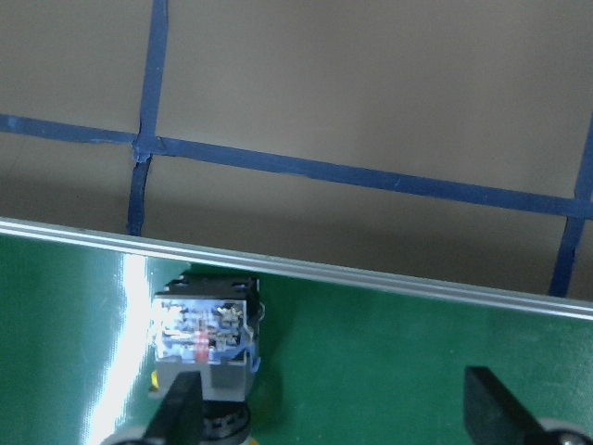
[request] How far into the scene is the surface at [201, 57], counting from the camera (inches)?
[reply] ~9 in.
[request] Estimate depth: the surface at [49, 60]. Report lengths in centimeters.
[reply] ~24 cm.
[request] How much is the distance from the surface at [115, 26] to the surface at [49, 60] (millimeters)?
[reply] ~42 mm.
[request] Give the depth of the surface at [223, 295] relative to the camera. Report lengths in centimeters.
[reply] ~18 cm.
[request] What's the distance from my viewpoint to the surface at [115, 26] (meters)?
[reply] ~0.24 m.
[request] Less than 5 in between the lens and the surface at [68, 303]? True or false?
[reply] False.
